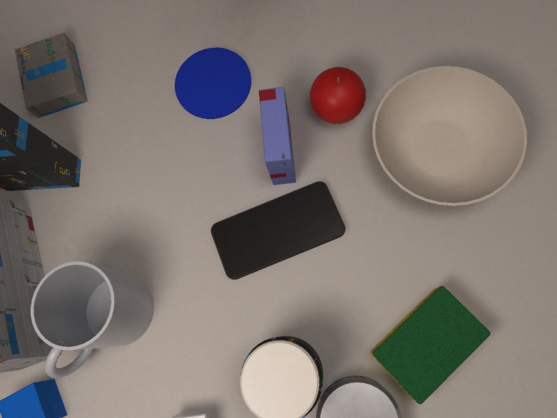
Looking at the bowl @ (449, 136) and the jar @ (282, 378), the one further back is the bowl.
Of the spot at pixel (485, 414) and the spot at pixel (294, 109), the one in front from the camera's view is the spot at pixel (485, 414).
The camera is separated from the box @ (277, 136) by 50 cm.
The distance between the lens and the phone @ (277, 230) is 55 cm.
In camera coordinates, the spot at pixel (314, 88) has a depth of 55 cm.
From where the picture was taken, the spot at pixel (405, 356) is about 48 cm away.
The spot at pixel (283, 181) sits 56 cm from the camera.
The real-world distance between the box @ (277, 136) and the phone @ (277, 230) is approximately 11 cm.
